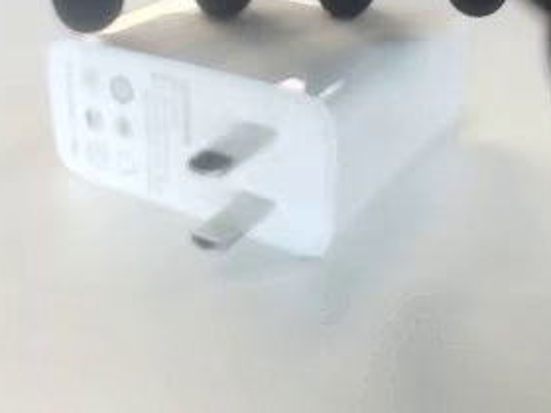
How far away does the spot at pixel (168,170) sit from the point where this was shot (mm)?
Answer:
171 mm
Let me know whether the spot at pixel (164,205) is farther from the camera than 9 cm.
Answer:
Yes
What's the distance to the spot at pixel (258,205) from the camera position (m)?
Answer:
0.163 m
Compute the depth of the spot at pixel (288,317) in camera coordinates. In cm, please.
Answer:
14.7 cm
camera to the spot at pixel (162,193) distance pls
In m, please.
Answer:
0.174 m
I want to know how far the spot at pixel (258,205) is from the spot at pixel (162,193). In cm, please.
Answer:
2.4 cm
